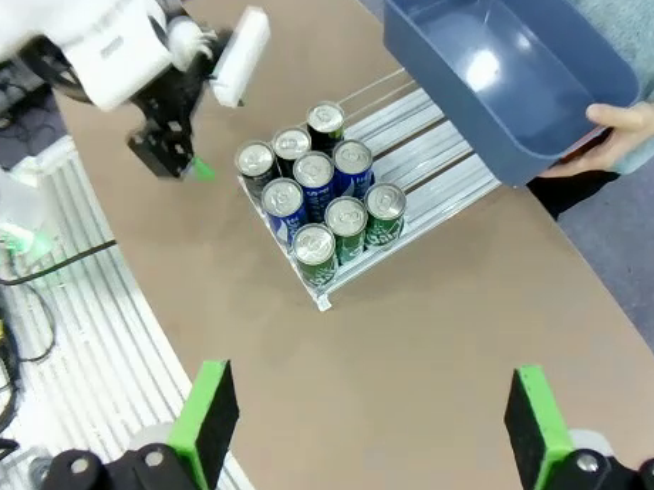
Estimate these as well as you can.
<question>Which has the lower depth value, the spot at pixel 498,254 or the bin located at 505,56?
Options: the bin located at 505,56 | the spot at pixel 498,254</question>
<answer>the bin located at 505,56</answer>
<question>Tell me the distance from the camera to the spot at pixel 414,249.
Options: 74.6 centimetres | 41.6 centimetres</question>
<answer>74.6 centimetres</answer>
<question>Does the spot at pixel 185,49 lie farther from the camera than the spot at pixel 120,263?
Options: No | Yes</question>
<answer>No</answer>
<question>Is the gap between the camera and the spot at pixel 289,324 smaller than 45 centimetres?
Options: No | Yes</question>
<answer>No</answer>
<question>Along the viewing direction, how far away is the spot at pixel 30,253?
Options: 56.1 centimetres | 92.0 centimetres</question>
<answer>92.0 centimetres</answer>
